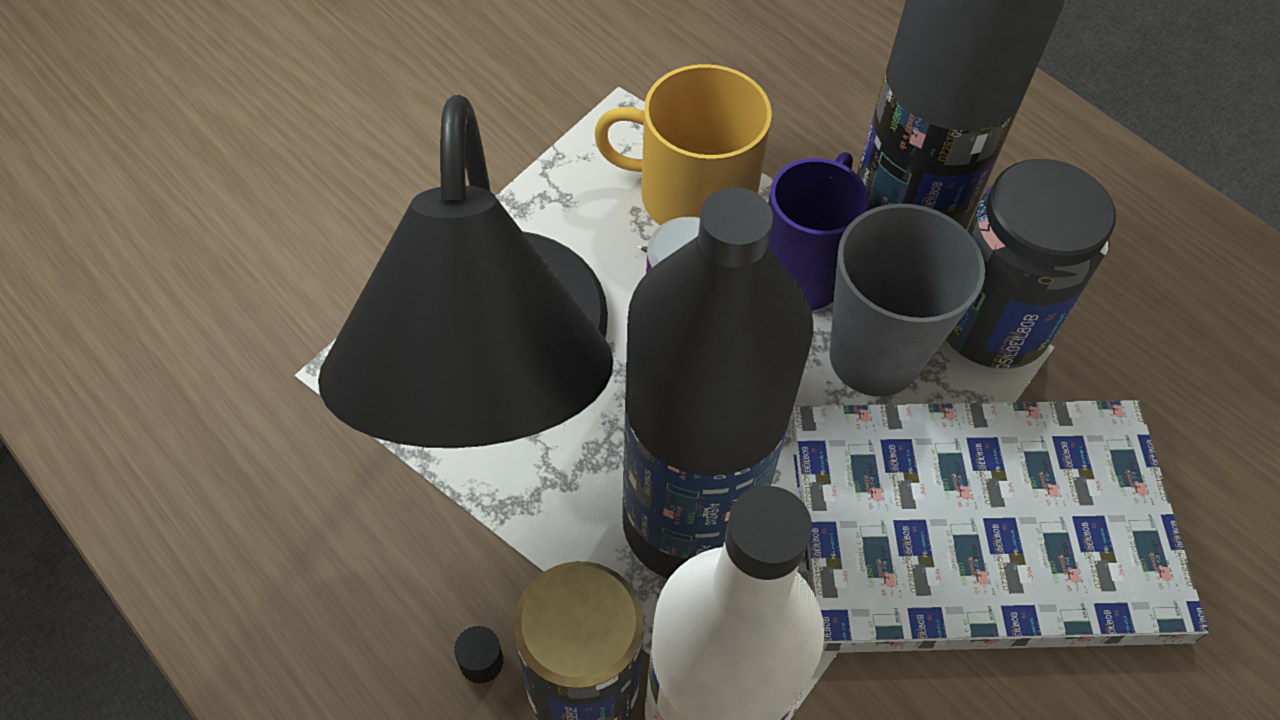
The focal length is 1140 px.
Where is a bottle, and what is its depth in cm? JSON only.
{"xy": [708, 380], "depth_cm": 50.8}
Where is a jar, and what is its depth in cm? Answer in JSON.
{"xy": [1032, 259], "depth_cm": 69.5}
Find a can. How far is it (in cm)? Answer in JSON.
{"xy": [580, 643], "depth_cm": 56.8}
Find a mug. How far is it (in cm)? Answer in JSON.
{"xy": [819, 208], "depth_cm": 81.7}
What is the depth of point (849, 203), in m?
0.79
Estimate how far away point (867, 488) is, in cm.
72.6
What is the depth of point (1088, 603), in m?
0.69
